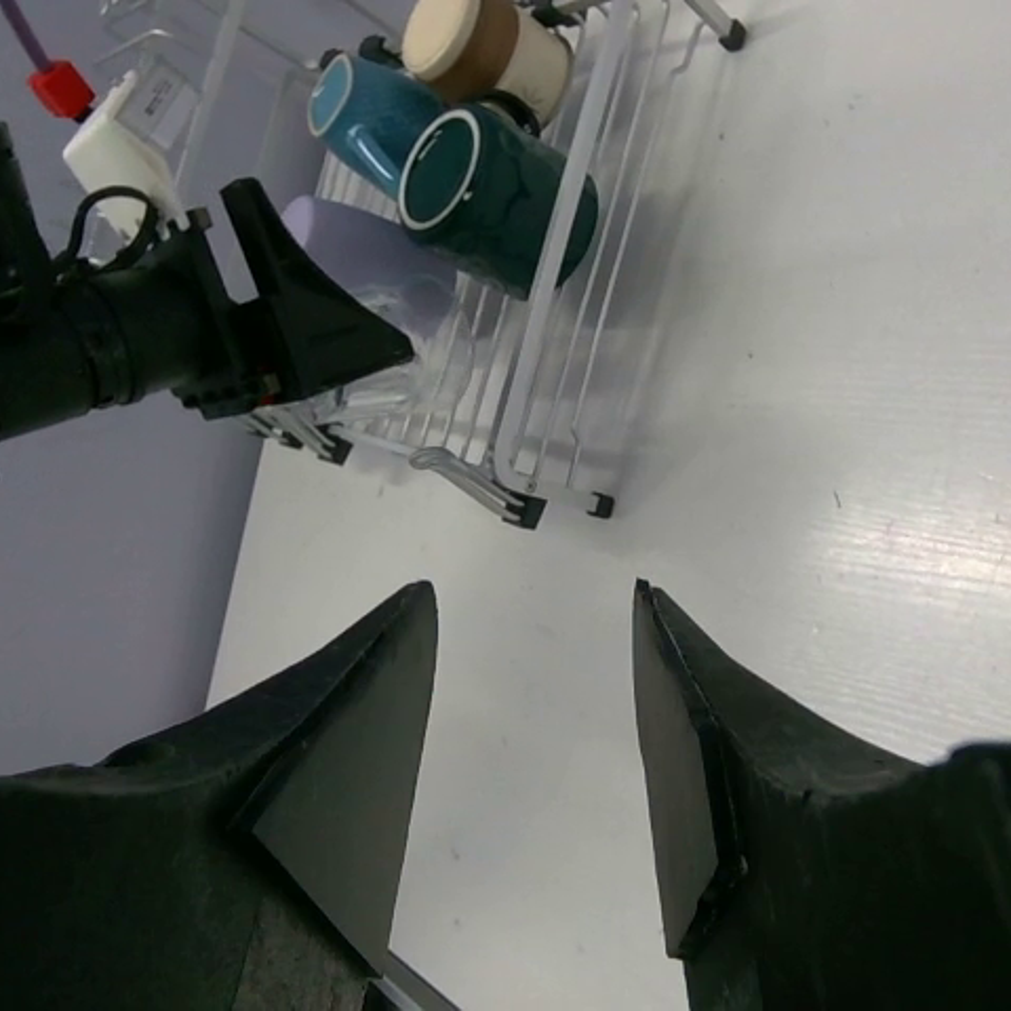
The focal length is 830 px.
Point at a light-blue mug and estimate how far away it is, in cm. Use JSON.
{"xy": [359, 110], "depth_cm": 51.3}
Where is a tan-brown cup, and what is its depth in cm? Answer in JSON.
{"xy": [481, 47], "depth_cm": 48.2}
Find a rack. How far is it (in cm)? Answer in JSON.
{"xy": [565, 359], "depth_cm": 53.7}
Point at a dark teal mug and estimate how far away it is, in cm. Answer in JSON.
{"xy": [502, 190], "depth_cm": 44.0}
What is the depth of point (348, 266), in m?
0.520
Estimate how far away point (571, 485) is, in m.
0.515
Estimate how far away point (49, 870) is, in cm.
4.5
